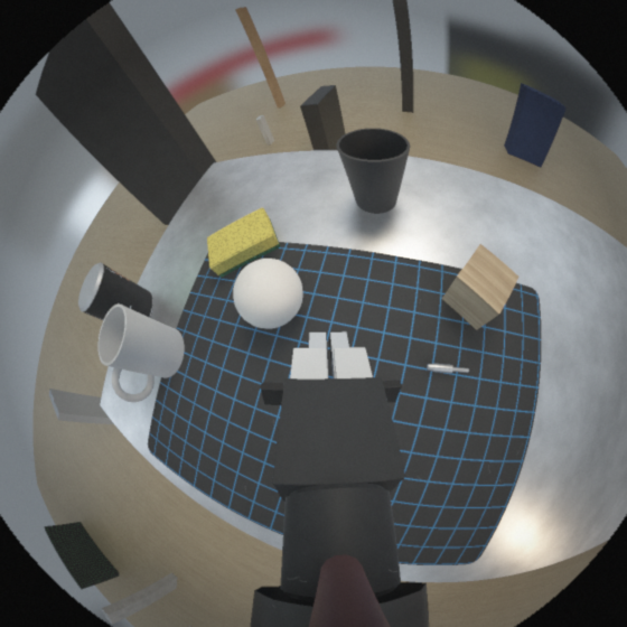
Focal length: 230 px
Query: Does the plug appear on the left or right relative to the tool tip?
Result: right
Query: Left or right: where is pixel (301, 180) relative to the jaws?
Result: left
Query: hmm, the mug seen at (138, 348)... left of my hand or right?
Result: left
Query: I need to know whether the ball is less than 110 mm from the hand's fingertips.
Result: yes
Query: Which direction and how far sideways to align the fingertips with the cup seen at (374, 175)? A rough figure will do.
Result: right by 48 mm
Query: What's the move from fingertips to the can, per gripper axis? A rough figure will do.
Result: left by 280 mm; up by 24 mm; forward by 47 mm
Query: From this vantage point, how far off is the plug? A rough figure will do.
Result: 181 mm
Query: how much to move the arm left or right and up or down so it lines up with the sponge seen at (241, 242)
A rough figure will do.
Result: left by 99 mm; up by 55 mm
